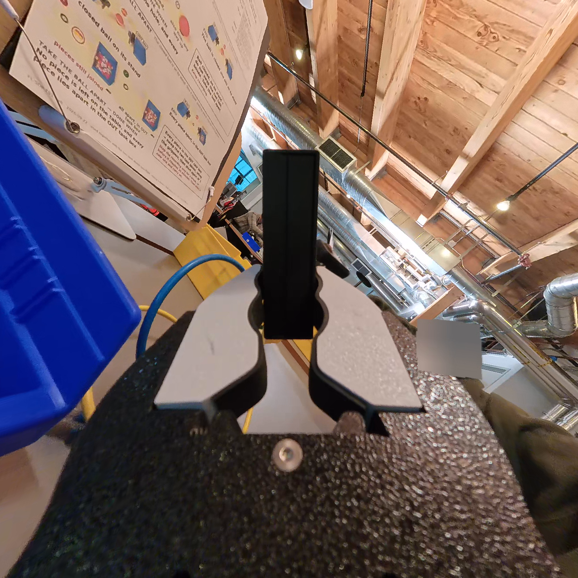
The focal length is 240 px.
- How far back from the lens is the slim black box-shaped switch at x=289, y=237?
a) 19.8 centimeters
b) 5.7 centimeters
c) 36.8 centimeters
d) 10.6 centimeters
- d
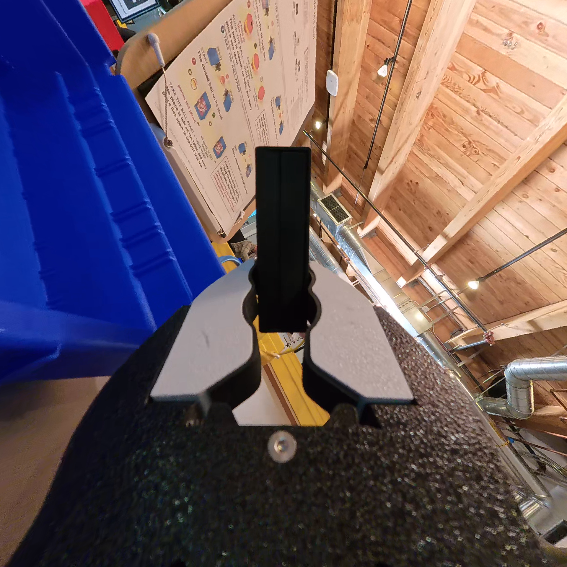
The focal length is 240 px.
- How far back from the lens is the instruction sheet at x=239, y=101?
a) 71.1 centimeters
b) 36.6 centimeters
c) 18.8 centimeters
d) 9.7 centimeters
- b
